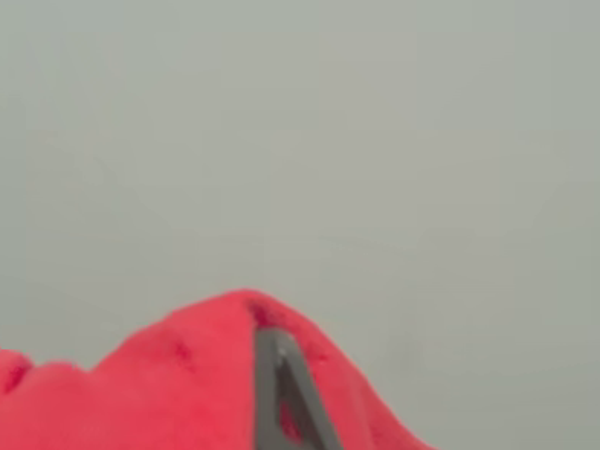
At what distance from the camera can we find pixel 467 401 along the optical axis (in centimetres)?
60.0

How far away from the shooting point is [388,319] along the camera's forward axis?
59.1 centimetres

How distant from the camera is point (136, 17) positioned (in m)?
0.55

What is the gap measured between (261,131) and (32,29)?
0.19 metres

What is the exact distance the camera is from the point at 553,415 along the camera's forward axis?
0.59m

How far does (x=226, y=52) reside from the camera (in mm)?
548

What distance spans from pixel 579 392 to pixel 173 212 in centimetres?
34.0

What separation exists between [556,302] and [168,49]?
13.29 inches

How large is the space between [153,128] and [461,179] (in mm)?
232

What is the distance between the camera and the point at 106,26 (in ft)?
1.83

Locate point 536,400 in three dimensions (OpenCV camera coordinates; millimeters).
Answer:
(181, 137, 590)

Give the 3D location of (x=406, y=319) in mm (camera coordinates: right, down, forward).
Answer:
(82, 75, 589)

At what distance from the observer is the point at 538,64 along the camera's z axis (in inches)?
20.33

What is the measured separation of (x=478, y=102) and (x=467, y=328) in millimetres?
169

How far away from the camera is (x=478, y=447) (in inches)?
24.00

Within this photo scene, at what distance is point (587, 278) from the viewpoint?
55.5 centimetres

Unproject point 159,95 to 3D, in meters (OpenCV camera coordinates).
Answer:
(-0.106, -0.097, 0.568)
